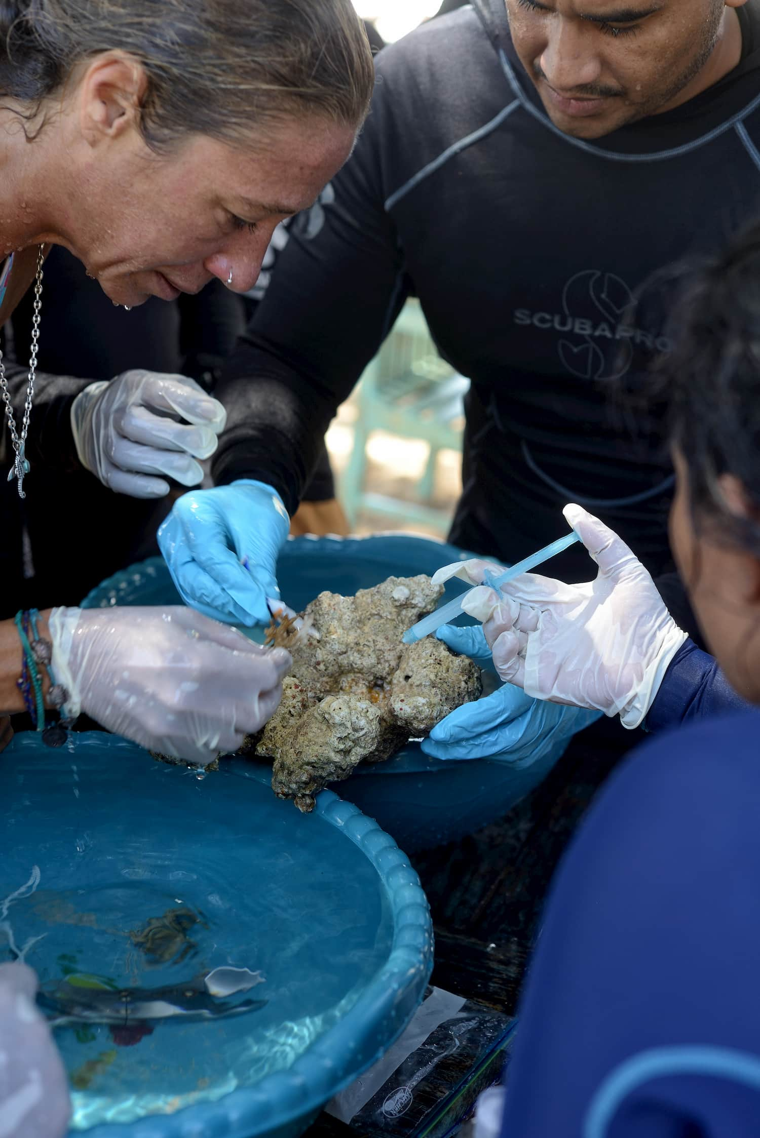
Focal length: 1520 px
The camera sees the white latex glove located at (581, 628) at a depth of one thousand one hundred twenty-one millimetres.
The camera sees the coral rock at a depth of one thousand one hundred fifty-five millimetres.
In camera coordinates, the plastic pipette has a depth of one thousand one hundred fifty millimetres.
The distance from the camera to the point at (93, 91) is nine hundred ninety-six millimetres.
